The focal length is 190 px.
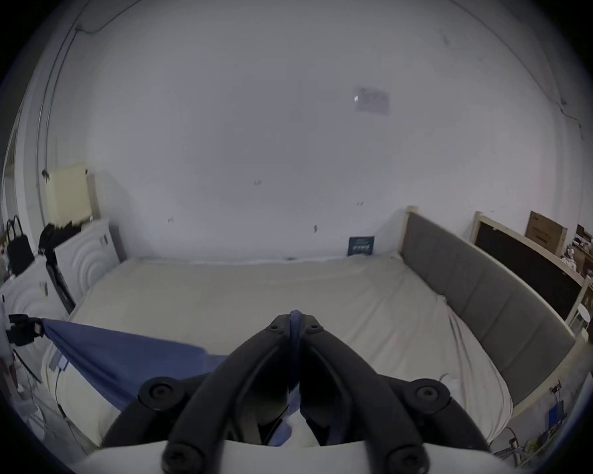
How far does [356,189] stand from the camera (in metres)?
1.060

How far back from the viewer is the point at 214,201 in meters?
1.073

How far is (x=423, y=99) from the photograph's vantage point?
834 millimetres

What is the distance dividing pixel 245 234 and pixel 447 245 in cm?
111.9

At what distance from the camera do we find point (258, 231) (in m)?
1.140

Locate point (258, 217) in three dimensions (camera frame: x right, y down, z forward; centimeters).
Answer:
(-22.5, -11.5, 111.1)

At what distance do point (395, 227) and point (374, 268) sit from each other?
32.2 cm

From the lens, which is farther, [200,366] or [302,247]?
[302,247]

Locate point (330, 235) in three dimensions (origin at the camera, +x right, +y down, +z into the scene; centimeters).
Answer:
(20.9, -1.2, 115.9)

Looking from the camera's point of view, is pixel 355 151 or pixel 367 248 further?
pixel 367 248

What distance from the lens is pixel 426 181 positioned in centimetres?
104.1

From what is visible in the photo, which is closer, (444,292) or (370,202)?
(444,292)

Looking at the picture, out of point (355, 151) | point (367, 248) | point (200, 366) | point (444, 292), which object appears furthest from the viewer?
point (367, 248)

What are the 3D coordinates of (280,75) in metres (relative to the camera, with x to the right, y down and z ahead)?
(-0.092, -0.925, 0.811)

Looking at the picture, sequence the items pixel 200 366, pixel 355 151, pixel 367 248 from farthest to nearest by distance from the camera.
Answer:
1. pixel 367 248
2. pixel 355 151
3. pixel 200 366

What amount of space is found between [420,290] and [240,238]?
1.097 metres

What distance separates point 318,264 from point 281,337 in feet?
3.590

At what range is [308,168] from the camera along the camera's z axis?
3.329 ft

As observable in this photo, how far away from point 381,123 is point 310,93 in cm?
45.0

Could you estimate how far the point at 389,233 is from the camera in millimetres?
1166

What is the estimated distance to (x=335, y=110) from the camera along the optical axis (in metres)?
0.896

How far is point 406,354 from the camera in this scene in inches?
19.74

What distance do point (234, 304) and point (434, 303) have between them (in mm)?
946
